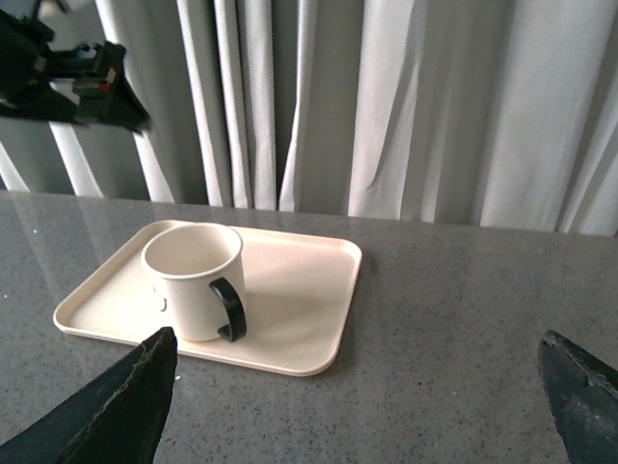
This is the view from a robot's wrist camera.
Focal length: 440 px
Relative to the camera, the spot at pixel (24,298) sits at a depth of 50.5 centimeters.
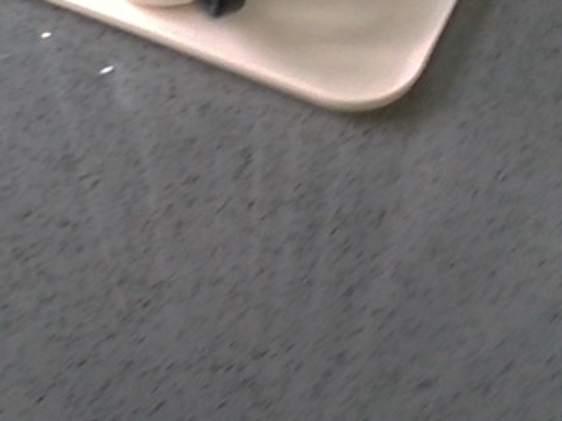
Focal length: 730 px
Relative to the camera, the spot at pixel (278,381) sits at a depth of 29.5 centimeters.
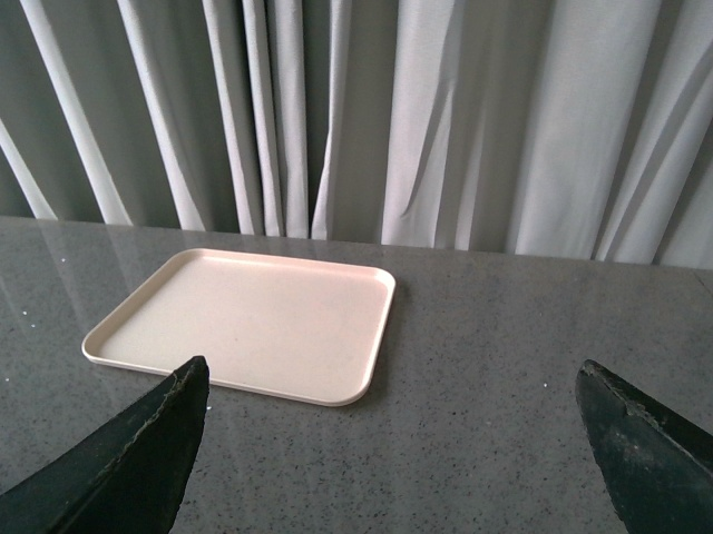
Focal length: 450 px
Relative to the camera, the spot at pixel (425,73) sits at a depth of 48.8 centimeters.
